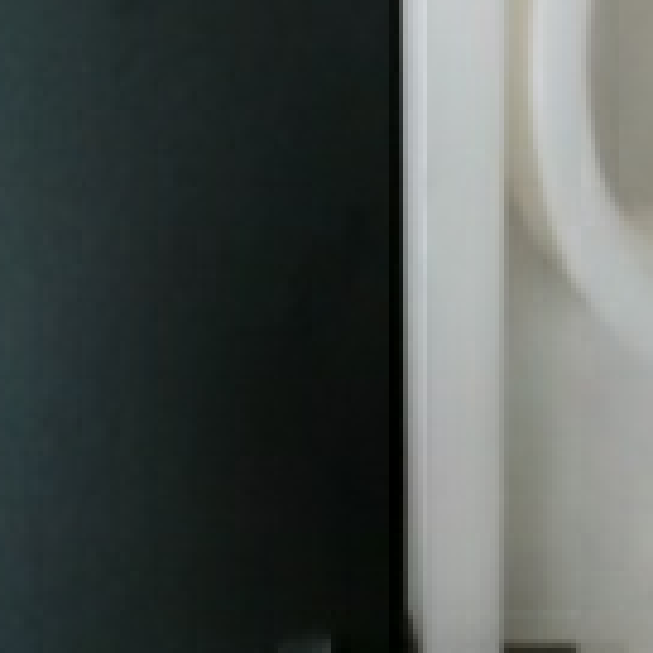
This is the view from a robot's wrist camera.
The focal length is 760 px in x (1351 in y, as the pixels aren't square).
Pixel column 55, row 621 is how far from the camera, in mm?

103

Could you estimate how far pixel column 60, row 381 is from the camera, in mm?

99

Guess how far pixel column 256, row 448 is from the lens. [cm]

9.9

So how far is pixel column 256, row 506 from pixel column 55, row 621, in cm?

2.7

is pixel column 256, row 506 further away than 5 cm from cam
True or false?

True

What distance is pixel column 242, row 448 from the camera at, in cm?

9.9

